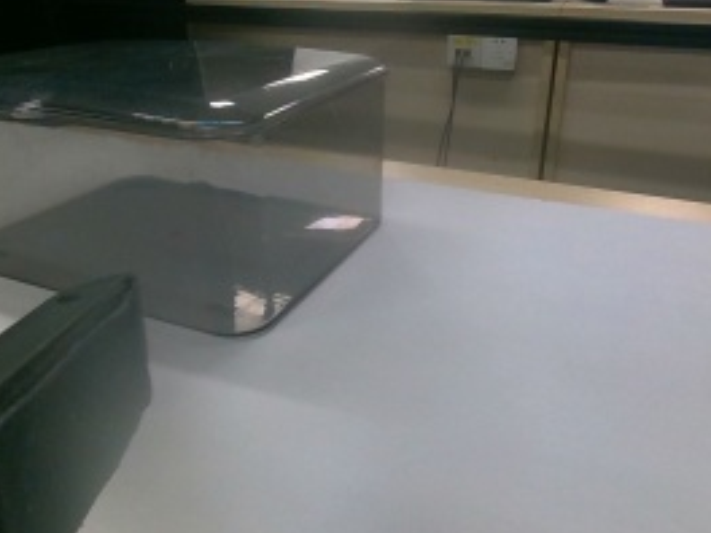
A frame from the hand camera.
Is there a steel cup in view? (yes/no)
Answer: No.
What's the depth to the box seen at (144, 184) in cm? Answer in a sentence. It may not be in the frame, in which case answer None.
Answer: The box seen at (144, 184) is at a depth of 25.0 cm.
